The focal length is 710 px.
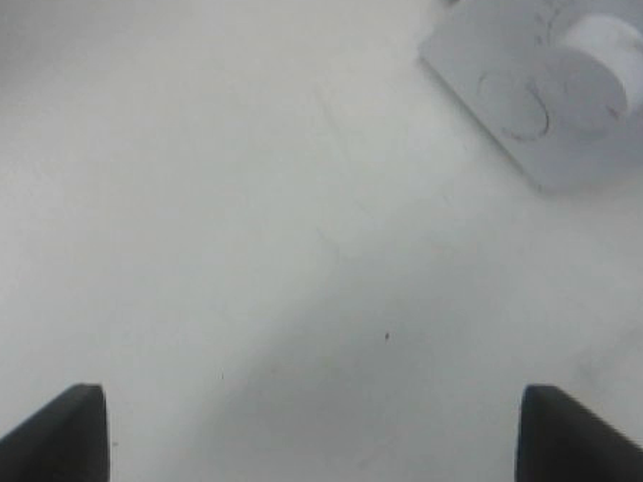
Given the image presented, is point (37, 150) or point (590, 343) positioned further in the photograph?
point (590, 343)

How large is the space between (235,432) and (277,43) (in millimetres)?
175

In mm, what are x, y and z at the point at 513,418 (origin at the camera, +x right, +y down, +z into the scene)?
(92, 85, 343)

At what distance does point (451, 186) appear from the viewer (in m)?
0.346

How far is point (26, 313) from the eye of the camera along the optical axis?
29.0 cm

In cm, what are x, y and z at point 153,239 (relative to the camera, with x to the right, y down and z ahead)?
(-7.2, -0.1, 30.6)

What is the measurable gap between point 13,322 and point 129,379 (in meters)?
0.051

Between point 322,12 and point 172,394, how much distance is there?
18.7 cm

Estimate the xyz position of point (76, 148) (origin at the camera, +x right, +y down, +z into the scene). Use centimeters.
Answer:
(-10.3, -3.9, 30.1)

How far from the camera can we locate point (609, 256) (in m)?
0.366

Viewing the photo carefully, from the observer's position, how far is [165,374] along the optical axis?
0.302m

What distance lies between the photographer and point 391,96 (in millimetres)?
342

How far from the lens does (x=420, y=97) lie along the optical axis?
34.6cm

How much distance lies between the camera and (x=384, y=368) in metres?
0.328

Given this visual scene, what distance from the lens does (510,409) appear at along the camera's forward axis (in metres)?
0.343

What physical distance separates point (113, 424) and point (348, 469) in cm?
10.4

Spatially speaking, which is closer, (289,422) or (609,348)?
(289,422)

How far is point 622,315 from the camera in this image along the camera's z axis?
0.365 m

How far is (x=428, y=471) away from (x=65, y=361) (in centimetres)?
16.8

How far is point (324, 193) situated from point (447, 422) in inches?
4.78

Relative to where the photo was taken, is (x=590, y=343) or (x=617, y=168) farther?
(x=590, y=343)
